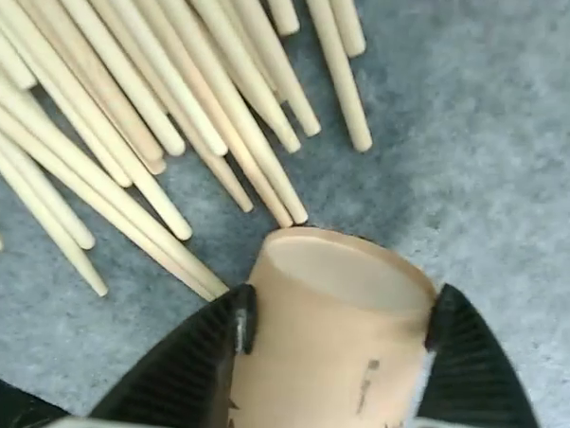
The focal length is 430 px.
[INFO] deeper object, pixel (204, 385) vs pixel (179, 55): Pixel (179, 55).
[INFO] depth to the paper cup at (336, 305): 4.1 inches.
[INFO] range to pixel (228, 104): 4.6 inches.
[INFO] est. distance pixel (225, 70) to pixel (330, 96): 1.2 inches.
